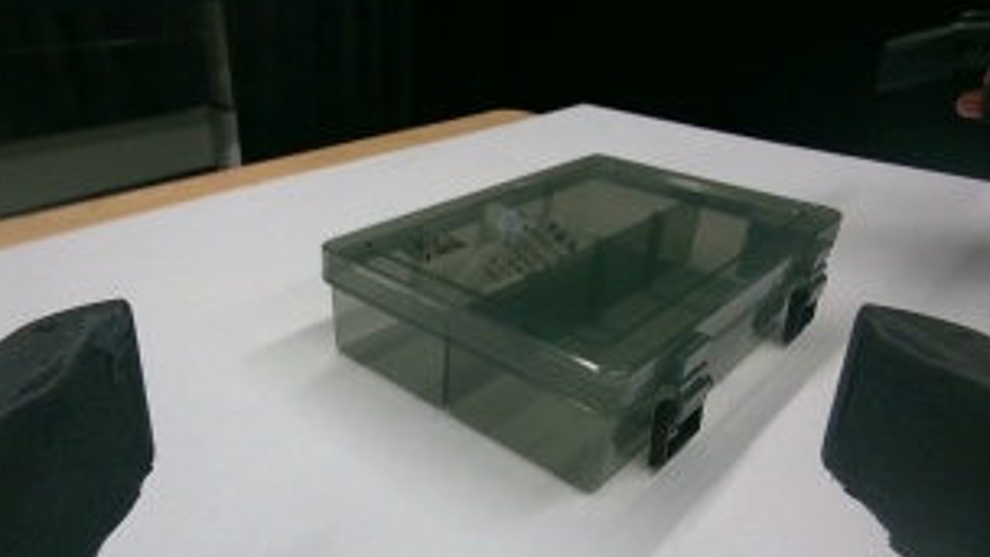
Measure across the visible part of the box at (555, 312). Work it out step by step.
True span: about 17.2 cm
Opposite edges: (324, 257), (745, 358)
Span in the image = sqrt((745 - 324)^2 + (358 - 257)^2) = 433 px
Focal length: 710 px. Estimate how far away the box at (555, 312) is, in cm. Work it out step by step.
Distance from the camera = focal length * true span / span in the image = 710 * 17.2 / 433 = 28.2 cm
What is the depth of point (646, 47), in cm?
96.4
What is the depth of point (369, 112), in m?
2.391
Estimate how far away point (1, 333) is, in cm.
29.9
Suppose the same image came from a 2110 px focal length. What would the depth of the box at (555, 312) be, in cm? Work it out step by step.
Distance from the camera = focal length * true span / span in the image = 2110 * 17.2 / 433 = 83.8 cm
